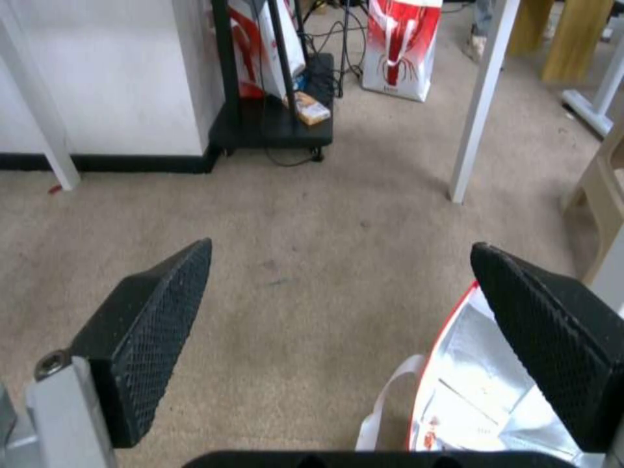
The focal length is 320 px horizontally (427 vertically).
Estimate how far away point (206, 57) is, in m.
1.018
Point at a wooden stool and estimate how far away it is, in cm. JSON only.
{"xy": [598, 187], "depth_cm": 75.6}
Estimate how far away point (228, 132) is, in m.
1.054
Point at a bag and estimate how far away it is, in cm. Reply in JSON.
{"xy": [402, 26], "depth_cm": 126.4}
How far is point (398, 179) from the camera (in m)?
1.021
